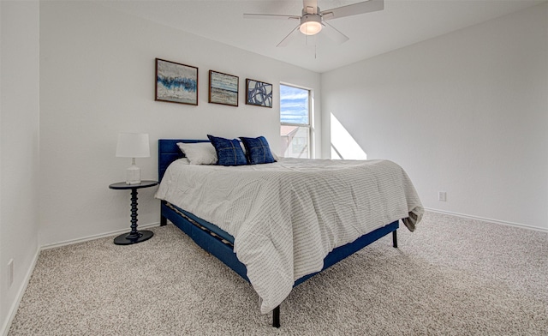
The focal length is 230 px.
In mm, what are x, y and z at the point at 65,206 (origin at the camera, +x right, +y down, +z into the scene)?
(-2093, 383, 2332)

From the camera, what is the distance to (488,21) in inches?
113

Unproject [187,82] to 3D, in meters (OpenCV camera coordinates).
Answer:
(-1.13, -1.12, 3.06)

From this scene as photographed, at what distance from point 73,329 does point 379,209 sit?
6.55 ft

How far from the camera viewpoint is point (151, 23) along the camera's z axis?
2.80 m

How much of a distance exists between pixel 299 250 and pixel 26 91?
2.28 meters

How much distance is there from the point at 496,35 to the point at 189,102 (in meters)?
3.91

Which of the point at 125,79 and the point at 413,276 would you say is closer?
the point at 413,276

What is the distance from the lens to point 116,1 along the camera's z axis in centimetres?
241

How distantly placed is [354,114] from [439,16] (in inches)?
72.0

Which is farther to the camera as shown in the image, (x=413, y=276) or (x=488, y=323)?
(x=413, y=276)

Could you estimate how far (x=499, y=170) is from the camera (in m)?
2.85

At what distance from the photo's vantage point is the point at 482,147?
2973mm

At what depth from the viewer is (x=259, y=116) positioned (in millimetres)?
3885

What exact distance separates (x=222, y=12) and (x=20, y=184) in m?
2.42

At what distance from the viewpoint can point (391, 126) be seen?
151 inches

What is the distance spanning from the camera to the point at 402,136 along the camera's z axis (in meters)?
3.73

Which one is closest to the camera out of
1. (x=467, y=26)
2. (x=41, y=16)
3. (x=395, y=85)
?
(x=41, y=16)

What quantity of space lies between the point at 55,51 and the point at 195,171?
183 cm

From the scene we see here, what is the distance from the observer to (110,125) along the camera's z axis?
2.55 m

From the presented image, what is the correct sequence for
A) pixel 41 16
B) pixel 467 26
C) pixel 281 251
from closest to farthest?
pixel 281 251 < pixel 41 16 < pixel 467 26

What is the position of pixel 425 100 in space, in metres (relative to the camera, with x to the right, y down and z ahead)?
(2.25, -1.00, 3.45)
